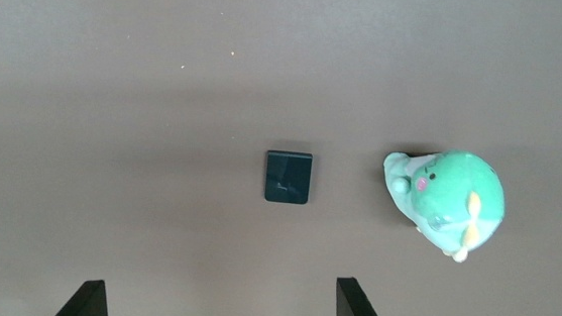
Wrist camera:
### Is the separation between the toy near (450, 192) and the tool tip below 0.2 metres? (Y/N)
N.

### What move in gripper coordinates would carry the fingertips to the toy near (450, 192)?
0.247 metres to the right, 0.029 metres down, 0.279 metres forward.

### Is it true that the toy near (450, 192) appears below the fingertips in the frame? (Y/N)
N.

